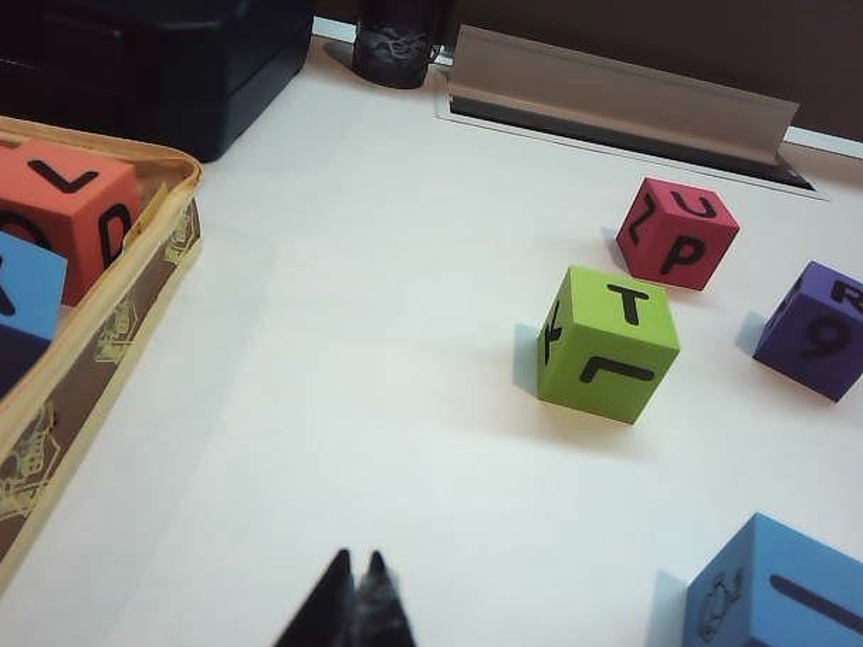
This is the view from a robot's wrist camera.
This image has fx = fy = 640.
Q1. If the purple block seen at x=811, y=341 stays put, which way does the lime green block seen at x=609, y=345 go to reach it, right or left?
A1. Right.

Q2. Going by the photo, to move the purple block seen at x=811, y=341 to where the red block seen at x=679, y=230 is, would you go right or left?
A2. Left.

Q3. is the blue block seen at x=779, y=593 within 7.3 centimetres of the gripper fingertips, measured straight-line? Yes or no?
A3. No.

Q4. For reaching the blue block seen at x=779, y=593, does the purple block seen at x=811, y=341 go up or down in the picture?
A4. Down.

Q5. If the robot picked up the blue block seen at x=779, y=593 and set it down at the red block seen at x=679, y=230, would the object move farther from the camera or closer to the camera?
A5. Farther.

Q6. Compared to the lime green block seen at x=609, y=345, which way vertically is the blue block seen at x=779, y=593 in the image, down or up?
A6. Down.

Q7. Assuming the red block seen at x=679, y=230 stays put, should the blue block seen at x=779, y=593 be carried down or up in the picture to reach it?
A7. Up.

